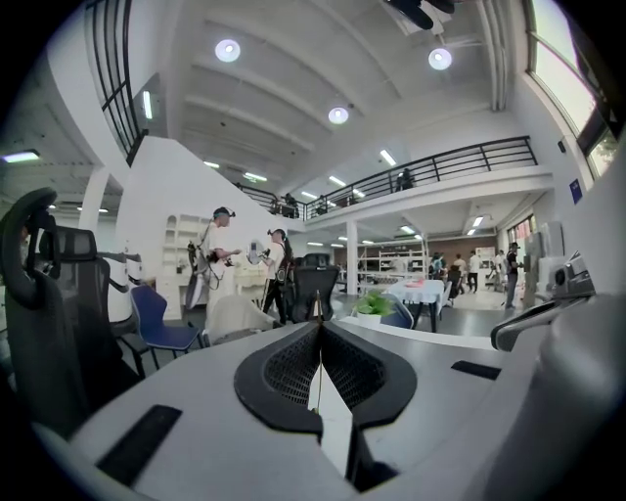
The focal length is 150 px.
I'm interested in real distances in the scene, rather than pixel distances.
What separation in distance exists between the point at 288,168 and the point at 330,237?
3932 mm

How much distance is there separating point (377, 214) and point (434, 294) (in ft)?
9.271

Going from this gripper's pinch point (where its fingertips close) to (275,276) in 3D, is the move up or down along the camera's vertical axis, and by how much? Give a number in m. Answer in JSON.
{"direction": "down", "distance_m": 0.298}

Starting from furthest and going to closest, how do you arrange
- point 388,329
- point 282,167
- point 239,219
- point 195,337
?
point 282,167
point 239,219
point 195,337
point 388,329

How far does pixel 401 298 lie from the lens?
143.1 centimetres

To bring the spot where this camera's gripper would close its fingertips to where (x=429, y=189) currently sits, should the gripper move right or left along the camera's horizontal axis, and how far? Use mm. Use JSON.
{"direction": "right", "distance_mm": 2481}

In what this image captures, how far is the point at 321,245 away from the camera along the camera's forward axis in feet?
24.674

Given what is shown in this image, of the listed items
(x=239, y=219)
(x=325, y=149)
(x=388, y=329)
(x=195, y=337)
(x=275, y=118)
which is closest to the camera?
(x=388, y=329)

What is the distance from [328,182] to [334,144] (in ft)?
7.372

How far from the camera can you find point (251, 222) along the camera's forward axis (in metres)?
3.225

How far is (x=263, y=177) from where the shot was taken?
6670mm

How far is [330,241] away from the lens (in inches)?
283.79

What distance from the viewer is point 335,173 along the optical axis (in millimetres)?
6319

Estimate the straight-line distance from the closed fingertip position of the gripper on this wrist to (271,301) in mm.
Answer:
2040

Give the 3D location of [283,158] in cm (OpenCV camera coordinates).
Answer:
(-148.1, -406.6, 585.4)

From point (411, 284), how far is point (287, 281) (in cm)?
165.3

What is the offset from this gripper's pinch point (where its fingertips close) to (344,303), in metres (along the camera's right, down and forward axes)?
(0.682, 1.278, 3.364)

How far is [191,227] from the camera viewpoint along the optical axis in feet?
7.490

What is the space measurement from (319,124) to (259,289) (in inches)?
225.29

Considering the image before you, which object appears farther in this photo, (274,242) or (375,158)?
(375,158)

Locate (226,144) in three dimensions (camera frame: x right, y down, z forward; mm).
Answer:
(-3586, -4201, 4607)

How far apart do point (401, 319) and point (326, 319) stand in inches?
31.41

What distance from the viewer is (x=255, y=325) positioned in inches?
38.43

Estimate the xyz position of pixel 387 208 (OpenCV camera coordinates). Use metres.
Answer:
(1.788, -1.028, 3.442)

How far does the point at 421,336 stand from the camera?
480 mm

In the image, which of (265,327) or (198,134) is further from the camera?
(198,134)

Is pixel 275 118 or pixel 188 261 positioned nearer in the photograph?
pixel 188 261
